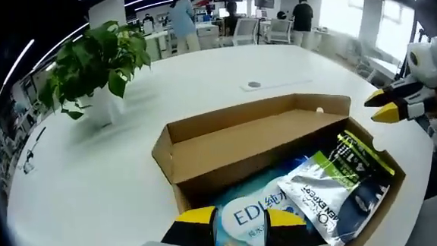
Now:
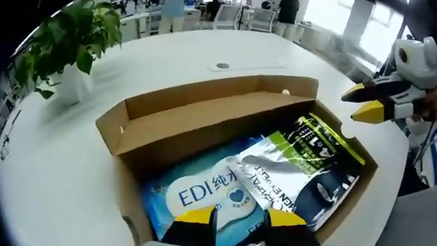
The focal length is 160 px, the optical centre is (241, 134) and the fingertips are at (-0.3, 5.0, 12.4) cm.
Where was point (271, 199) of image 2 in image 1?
[318, 213]
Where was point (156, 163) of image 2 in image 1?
[209, 187]
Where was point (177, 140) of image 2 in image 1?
[233, 166]
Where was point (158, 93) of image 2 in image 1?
[200, 117]
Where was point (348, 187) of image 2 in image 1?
[381, 196]
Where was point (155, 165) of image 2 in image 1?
[209, 189]
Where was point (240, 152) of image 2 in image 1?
[288, 173]
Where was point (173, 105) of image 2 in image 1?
[214, 129]
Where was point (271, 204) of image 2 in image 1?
[318, 218]
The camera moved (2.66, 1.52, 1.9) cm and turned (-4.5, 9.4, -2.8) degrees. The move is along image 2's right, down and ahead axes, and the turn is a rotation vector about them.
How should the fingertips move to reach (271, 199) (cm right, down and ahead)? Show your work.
Match in image 1: (318, 213)
Lens distortion: too large to triangulate
Estimated depth ≈ 14.9 cm
Right of the camera ≈ 3.0 cm
Down from the camera ≈ 6.4 cm
From the fingertips = (right, down, depth) - fingertips = (3.0, 6.4, 14.9) - (-0.3, 5.0, 12.4) = (3.3, 1.4, 2.5) cm
Between the fingers? no
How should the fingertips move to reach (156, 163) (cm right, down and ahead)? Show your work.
Match in image 1: (209, 187)
Lens distortion: too large to triangulate
Estimated depth ≈ 15.4 cm
Right of the camera ≈ -9.2 cm
Down from the camera ≈ 3.1 cm
From the fingertips = (right, down, depth) - fingertips = (-9.2, 3.1, 15.4) - (-0.3, 5.0, 12.4) = (-8.9, -1.9, 3.0) cm
Between the fingers? no
